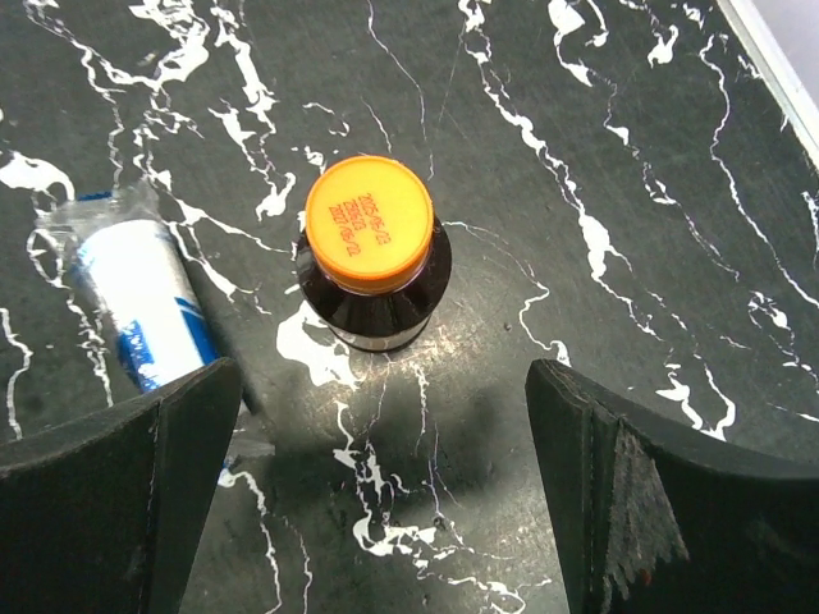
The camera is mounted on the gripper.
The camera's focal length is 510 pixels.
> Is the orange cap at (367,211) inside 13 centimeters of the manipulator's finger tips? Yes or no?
yes
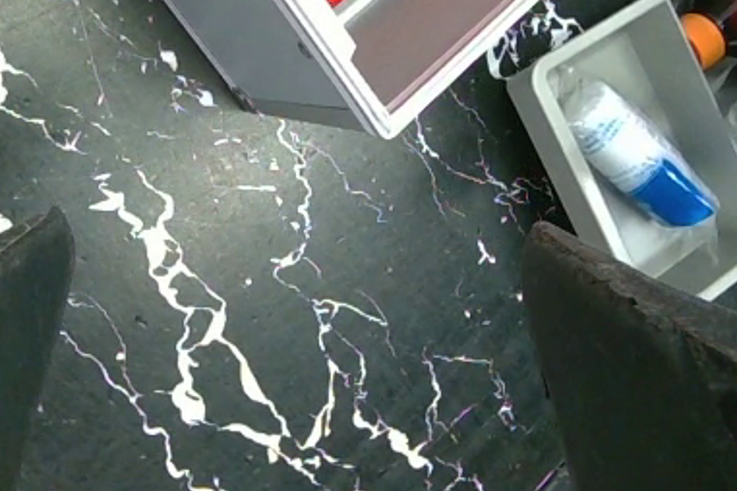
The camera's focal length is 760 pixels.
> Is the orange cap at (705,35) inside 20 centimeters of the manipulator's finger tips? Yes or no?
no
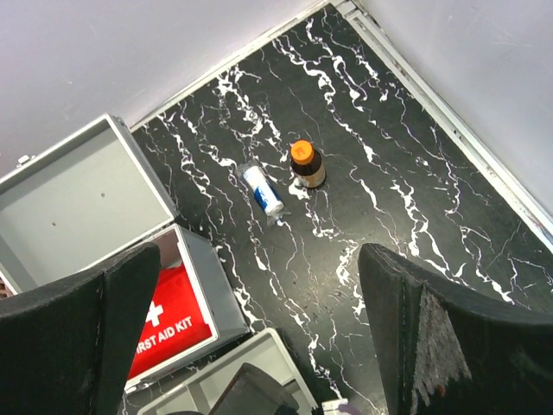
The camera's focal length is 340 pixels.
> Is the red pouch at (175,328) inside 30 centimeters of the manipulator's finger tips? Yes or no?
no
